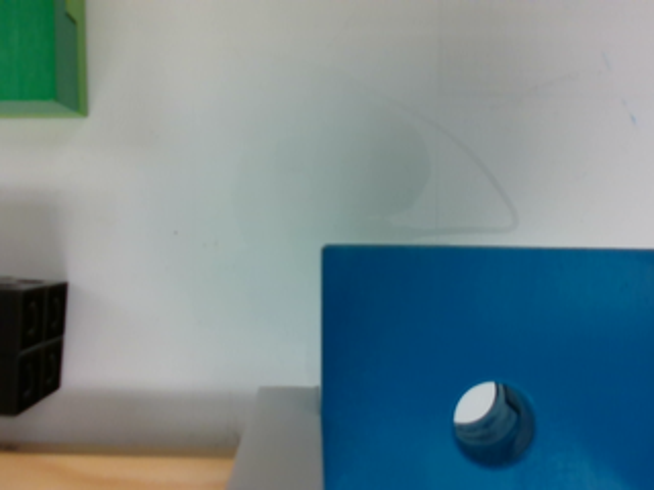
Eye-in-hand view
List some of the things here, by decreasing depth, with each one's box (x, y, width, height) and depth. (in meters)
- black plastic block: [0, 278, 67, 136]; 0.196 m
- green tray: [0, 0, 88, 118]; 0.193 m

